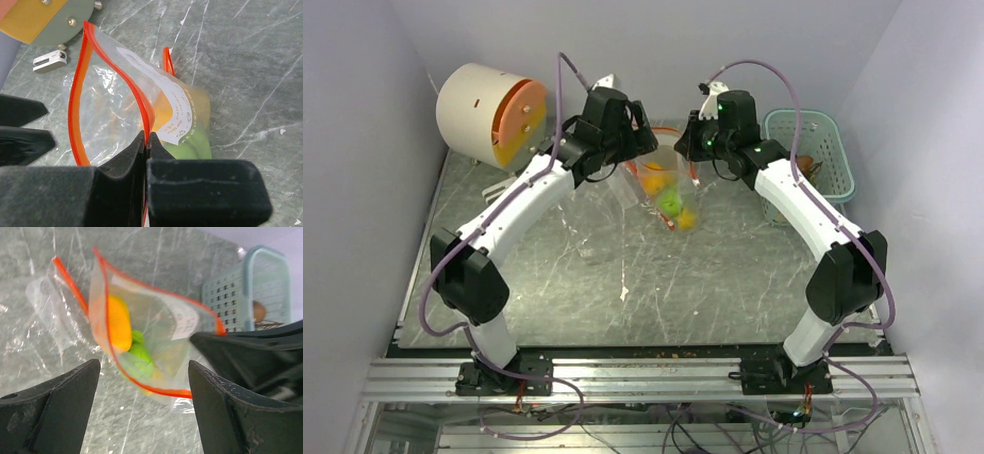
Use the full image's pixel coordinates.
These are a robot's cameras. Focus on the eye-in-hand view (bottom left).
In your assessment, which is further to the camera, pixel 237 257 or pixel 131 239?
pixel 237 257

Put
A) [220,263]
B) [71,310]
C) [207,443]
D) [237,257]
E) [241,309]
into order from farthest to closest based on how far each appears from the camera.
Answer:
1. [237,257]
2. [220,263]
3. [241,309]
4. [71,310]
5. [207,443]

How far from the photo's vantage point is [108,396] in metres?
0.404

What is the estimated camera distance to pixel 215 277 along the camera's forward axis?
502 millimetres

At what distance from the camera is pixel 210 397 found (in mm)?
96

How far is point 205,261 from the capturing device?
576mm

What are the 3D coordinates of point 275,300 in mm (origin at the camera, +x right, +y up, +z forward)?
(355, 117, 525)

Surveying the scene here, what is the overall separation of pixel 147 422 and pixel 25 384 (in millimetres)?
276

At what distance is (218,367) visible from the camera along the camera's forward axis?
0.633 ft

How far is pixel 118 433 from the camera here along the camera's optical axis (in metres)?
0.410

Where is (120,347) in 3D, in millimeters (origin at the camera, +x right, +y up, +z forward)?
(-52, -10, 314)

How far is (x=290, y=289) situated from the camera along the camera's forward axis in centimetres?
49.6

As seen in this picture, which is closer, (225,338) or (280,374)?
(280,374)

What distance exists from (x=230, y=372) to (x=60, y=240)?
15.61 inches

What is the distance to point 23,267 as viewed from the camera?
1.100ft

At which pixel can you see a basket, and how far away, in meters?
[265,283], 0.540 meters

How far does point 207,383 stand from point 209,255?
23.32 inches

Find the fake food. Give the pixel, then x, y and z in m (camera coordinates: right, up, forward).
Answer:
(120,324), at (-0.051, 0.030, 0.316)

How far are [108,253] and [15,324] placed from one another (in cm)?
24.3
